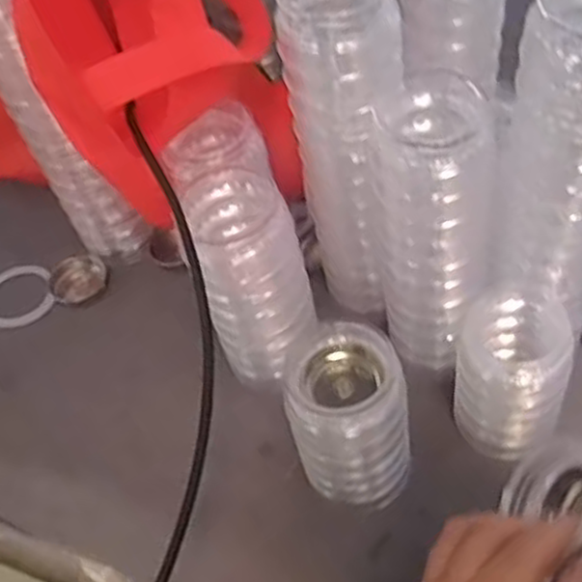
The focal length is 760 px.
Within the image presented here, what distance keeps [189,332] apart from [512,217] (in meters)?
0.265

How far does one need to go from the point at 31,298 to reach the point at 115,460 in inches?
6.44

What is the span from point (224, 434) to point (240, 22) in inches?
10.81

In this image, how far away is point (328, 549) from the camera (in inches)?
18.62

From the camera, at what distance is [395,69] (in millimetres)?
424

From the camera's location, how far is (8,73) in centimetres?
51.1

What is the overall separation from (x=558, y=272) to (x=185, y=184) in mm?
234

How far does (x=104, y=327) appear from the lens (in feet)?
1.989

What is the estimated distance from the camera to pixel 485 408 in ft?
1.542

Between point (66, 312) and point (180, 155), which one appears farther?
point (66, 312)

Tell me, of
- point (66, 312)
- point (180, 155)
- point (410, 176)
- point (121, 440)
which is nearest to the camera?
point (410, 176)

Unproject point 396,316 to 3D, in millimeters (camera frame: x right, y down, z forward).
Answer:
(72, 17, 513)

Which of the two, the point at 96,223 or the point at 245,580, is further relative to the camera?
the point at 96,223

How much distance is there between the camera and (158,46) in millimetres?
427

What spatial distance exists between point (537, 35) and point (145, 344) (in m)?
0.374

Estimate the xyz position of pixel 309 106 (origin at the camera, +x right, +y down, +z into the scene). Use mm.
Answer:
(11, -106, 434)

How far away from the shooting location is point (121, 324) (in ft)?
1.980

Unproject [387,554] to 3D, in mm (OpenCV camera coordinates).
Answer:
(60, 161, 468)

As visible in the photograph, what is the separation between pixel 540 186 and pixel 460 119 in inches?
2.33

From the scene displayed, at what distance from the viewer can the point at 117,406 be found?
1.863ft

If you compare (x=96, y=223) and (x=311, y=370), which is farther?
(x=96, y=223)

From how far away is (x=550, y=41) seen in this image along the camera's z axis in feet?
1.074

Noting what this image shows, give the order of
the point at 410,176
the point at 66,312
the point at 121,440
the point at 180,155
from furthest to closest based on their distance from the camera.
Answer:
the point at 66,312 > the point at 121,440 > the point at 180,155 > the point at 410,176
